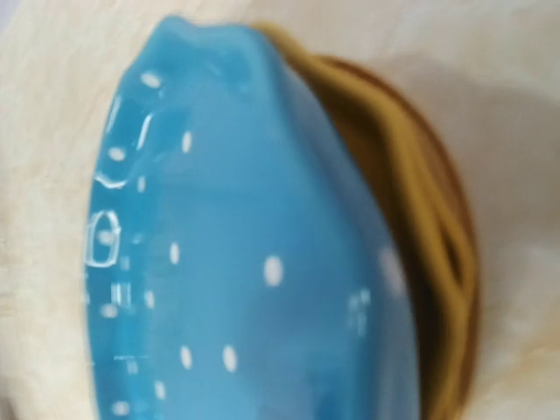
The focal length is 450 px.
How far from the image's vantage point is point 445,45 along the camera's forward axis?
0.515ft

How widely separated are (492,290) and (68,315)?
1.097 feet

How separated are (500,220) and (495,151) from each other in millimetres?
24

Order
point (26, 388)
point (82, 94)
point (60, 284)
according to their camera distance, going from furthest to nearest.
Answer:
point (26, 388), point (60, 284), point (82, 94)

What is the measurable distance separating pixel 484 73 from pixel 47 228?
370 mm

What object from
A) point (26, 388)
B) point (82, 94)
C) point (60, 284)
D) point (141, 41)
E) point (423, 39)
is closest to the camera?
point (423, 39)

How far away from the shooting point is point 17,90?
0.433m

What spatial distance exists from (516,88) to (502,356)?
96 mm

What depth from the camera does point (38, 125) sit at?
15.40 inches

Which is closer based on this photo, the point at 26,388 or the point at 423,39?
the point at 423,39

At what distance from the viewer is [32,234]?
0.403m

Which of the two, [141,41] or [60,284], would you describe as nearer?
[141,41]

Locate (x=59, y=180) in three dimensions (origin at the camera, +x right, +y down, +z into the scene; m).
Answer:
(-0.185, -0.026, 0.360)

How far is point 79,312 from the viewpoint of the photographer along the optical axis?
344 millimetres

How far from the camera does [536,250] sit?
0.140m

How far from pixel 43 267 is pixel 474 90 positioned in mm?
387

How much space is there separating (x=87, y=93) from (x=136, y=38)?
0.241ft

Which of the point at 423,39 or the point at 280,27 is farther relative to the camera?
the point at 280,27

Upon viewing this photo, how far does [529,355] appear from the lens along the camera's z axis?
14.1 cm

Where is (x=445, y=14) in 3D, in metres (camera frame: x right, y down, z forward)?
(0.065, -0.075, 0.156)

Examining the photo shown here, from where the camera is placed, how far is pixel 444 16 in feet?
0.514

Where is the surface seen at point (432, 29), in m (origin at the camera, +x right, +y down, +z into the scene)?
(0.061, -0.070, 0.160)

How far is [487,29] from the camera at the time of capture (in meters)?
0.147
